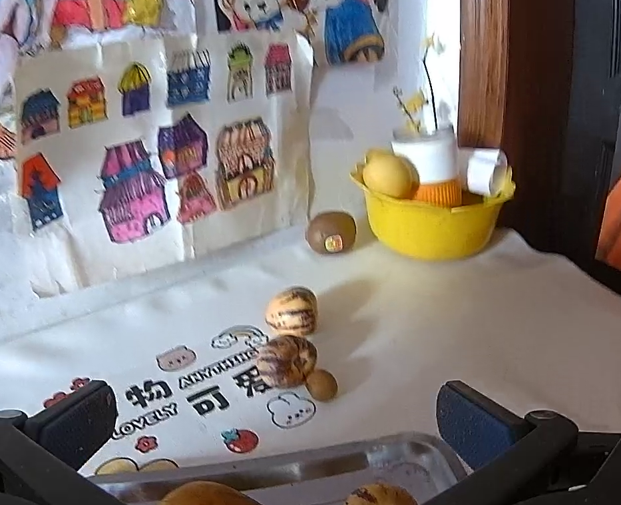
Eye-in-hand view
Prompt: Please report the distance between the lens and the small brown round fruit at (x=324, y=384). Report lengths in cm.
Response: ~41.9 centimetres

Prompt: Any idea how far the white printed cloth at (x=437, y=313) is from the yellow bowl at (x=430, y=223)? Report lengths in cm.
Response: ~10.7 centimetres

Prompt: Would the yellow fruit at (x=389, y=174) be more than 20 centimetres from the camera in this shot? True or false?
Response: true

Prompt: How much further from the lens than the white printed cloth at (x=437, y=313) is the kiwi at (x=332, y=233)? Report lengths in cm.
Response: ~9.9 centimetres

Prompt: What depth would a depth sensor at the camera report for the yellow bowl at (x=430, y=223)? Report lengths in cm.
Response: ~57.2 centimetres

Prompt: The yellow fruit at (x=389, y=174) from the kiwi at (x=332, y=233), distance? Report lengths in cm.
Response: ~11.3 centimetres

